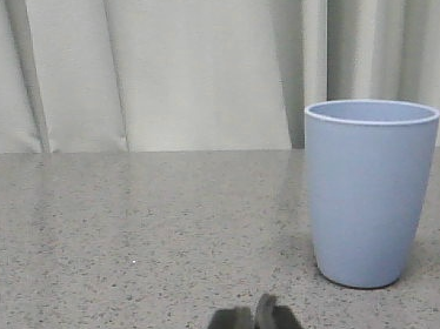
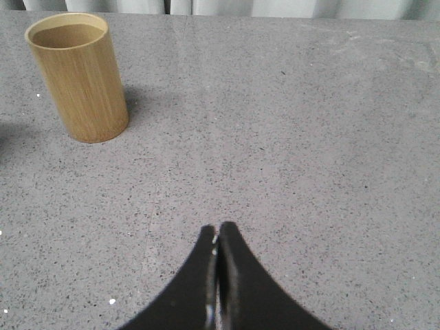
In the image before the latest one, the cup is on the right.
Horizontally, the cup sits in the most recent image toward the left.
